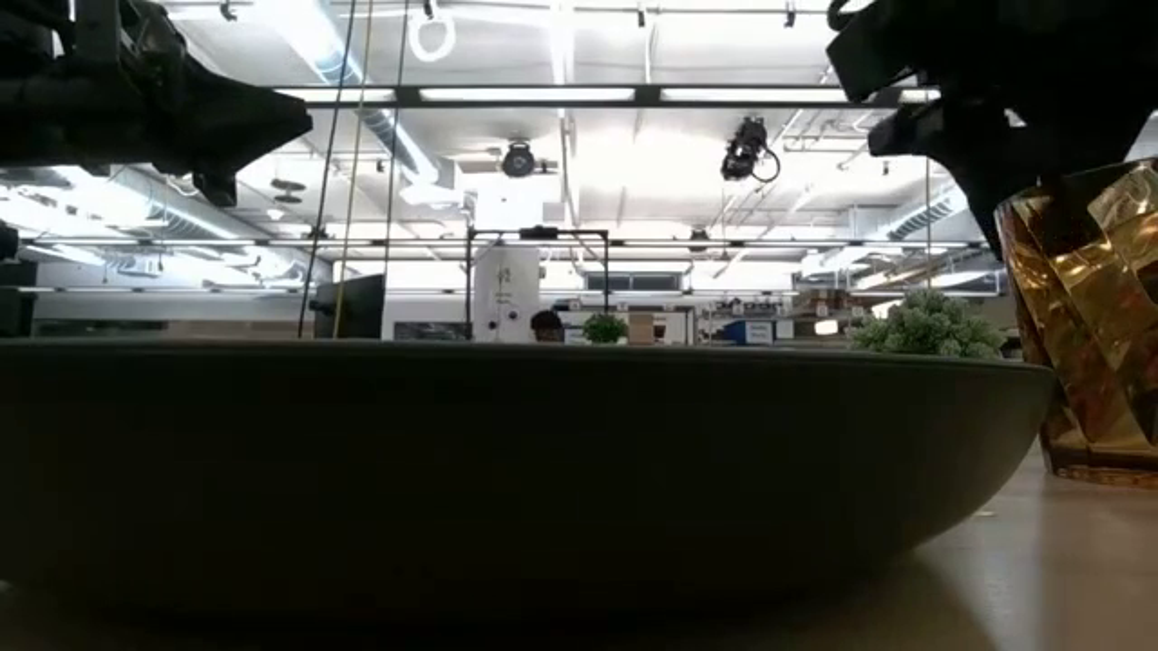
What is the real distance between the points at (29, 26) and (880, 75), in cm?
51.4
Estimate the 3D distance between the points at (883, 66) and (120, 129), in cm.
44.1
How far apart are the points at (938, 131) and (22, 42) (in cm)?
55.7
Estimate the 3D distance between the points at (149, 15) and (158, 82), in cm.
7.5
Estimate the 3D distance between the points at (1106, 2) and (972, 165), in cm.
10.4
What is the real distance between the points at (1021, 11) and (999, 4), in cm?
1.0
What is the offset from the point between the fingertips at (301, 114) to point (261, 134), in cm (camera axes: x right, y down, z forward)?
-3.0, 1.4, 0.3
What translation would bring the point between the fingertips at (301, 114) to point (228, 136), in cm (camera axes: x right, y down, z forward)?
-5.2, 1.6, 0.0
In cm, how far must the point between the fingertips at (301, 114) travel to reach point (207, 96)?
5.8
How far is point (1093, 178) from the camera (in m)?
0.254
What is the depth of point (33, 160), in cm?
38.3
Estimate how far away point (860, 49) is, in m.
0.273
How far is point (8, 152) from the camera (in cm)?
37.3
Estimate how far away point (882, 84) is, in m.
0.294
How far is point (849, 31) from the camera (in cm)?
27.4
